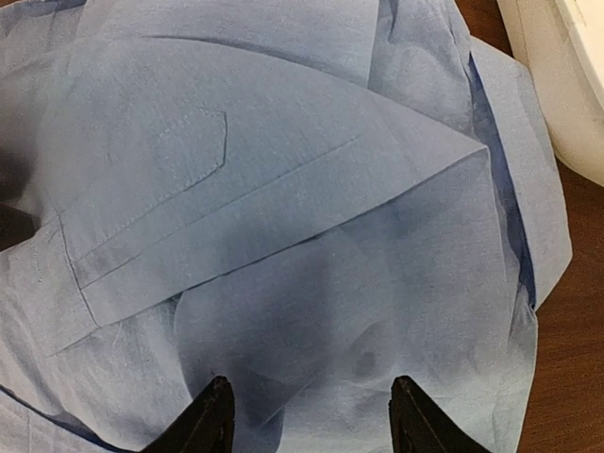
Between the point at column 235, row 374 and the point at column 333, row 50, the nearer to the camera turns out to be the point at column 235, row 374.
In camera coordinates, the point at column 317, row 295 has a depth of 10.9 cm.
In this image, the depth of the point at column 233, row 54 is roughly 11.5 cm.
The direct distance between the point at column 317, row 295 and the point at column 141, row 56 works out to 13.1 cm.
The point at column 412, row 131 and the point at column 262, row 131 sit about 5.5 cm from each other.
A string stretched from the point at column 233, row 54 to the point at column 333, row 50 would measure 5.3 cm.
